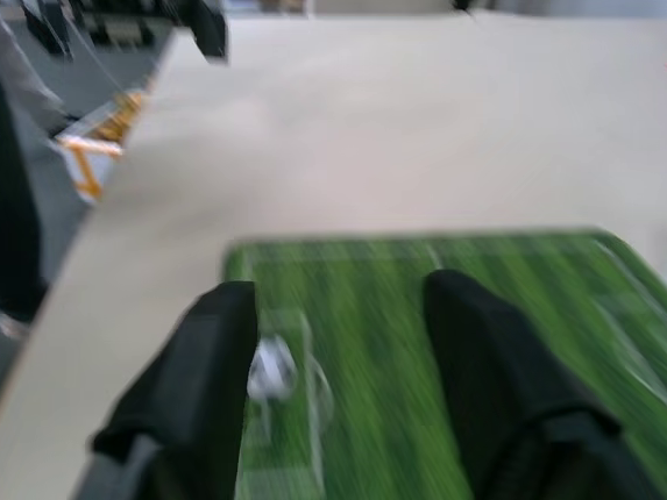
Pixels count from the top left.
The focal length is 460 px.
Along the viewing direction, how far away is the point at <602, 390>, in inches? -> 8.1 inches
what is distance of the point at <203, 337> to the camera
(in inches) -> 2.8 inches
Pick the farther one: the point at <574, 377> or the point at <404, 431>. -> the point at <404, 431>
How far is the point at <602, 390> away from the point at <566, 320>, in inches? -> 1.6 inches
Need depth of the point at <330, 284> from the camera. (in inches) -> 9.8 inches
